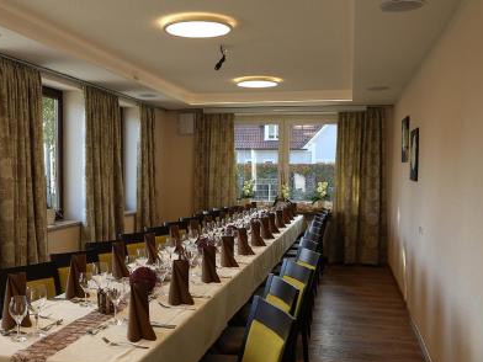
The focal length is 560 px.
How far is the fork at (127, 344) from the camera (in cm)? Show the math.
Endpoints: (101, 339), (148, 348)
True span ≈ 20.4 cm
Span in the image = sqrt((148 - 101)^2 + (348 - 339)^2) = 48 px
Depth = focal length * true span / span in the image = 560 * 20.4 / 48 = 238.0 cm
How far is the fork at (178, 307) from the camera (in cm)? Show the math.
Endpoints: (157, 303), (196, 308)
True span ≈ 21.2 cm
Span in the image = sqrt((196 - 157)^2 + (308 - 303)^2) = 39 px
Depth = focal length * true span / span in the image = 560 * 21.2 / 39 = 304.4 cm
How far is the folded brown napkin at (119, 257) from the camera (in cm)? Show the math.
Endpoints: (114, 241), (121, 278)
True span ≈ 25.5 cm
Span in the image = sqrt((121 - 114)^2 + (278 - 241)^2) = 38 px
Depth = focal length * true span / span in the image = 560 * 25.5 / 38 = 375.8 cm
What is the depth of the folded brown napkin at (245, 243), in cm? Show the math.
Endpoints: (238, 228), (247, 255)
True span ≈ 25.4 cm
Span in the image = sqrt((247 - 238)^2 + (255 - 228)^2) = 28 px
Depth = focal length * true span / span in the image = 560 * 25.4 / 28 = 508.0 cm
